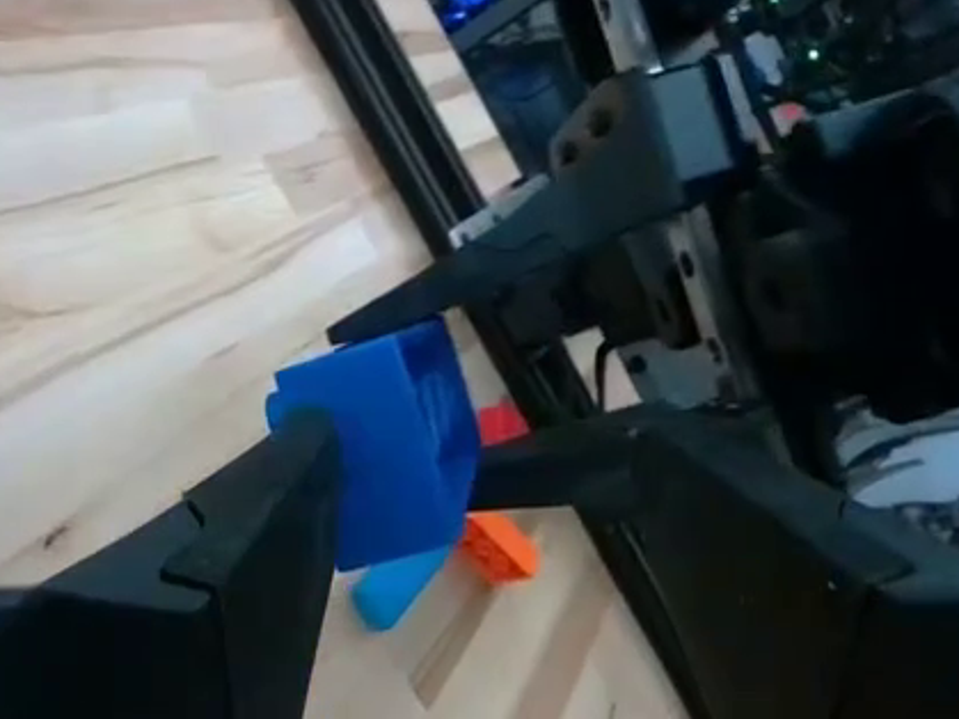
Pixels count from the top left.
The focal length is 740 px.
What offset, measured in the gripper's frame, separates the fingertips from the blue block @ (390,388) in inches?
left: 0.5 in; up: 0.2 in; forward: 0.3 in
